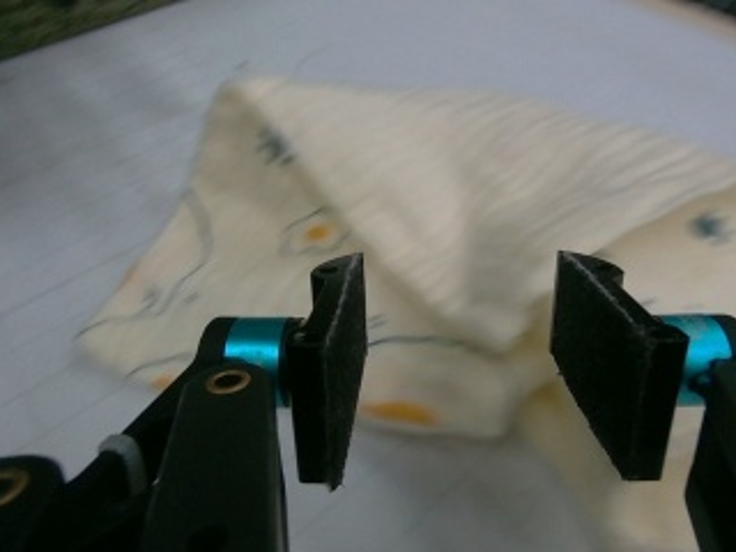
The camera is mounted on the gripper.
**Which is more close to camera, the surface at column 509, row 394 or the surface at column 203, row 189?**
I'd say the surface at column 509, row 394.

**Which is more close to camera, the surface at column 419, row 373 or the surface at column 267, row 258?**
I'd say the surface at column 419, row 373.

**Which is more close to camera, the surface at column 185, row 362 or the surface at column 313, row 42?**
I'd say the surface at column 185, row 362.

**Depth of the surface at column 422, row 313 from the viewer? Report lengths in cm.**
Its depth is about 18.7 centimetres.

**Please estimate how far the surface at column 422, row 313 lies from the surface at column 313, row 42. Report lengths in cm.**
I'd say 22.1 centimetres.

